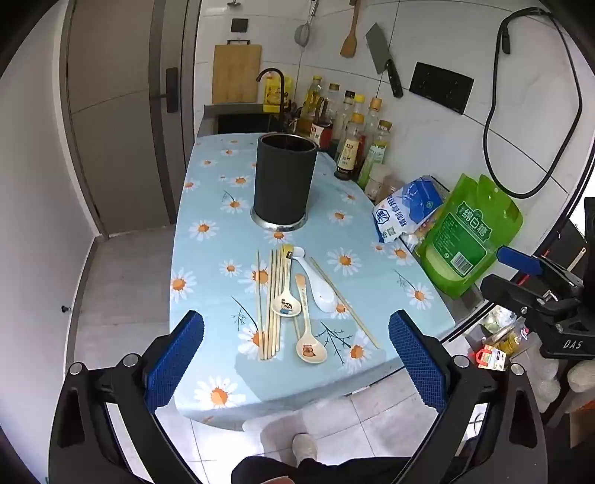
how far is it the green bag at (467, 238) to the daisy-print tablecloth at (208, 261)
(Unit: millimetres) ~464 mm
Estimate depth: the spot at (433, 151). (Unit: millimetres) ~420 mm
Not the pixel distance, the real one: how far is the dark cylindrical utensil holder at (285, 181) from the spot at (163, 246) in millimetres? ~1468 mm
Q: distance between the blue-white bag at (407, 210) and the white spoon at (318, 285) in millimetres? ~277 mm
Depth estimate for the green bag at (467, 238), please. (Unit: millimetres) ~340 mm
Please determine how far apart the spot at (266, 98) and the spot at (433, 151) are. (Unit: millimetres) ~1034 mm
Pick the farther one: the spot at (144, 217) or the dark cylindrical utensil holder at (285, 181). The spot at (144, 217)
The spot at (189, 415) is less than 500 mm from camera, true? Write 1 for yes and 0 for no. 1
